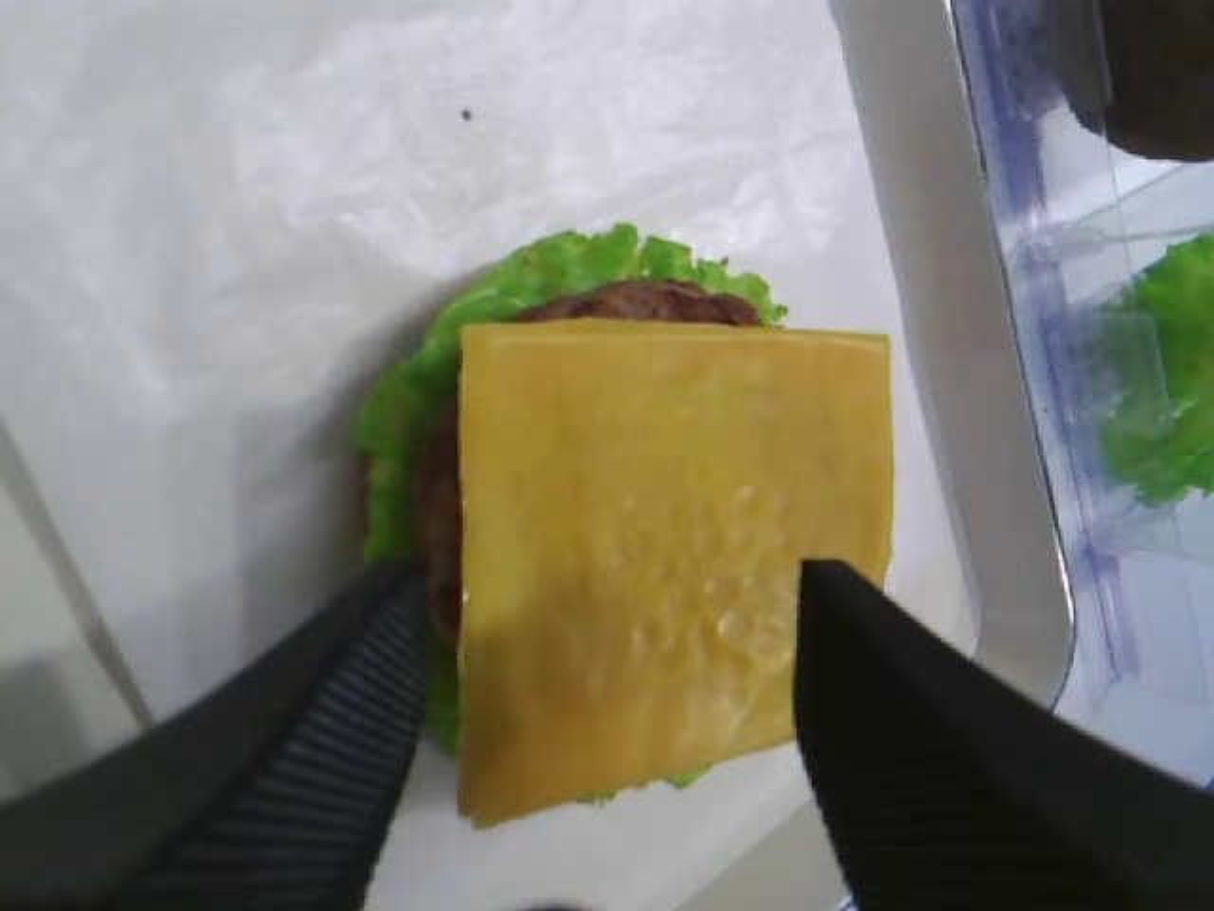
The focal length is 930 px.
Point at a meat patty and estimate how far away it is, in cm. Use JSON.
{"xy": [664, 302], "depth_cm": 16.4}
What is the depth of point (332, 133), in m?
0.173
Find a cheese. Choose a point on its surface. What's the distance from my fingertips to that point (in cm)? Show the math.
Where the fingertips would meet: pixel (617, 626), depth ≈ 12.1 cm
Cheese: pixel (655, 469), depth ≈ 16.0 cm
Forward = object depth − fingertip depth = 16.0 − 12.1 = 3.9 cm
Right of the fingertips ≈ 0.7 cm
Down from the fingertips ≈ -1.8 cm
Straight-line distance = √(forward² + right² + down²) = √(3.9² + 0.7² + (-1.8)²) = 4.4 cm
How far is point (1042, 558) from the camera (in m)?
0.268
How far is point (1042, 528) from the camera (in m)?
0.264
